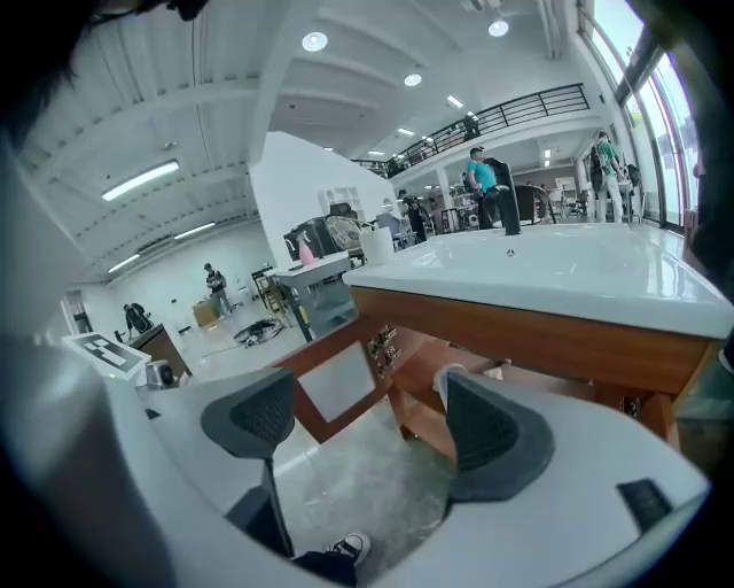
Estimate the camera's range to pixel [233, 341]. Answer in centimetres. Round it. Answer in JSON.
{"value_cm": 234}
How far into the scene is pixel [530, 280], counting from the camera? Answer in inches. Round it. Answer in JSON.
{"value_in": 5}
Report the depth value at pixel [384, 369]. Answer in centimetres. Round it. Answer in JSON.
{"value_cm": 47}
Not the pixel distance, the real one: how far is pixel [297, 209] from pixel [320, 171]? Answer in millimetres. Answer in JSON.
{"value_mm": 1271}
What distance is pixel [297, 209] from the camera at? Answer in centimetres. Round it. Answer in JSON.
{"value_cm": 341}
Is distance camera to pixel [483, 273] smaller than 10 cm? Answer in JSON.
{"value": false}
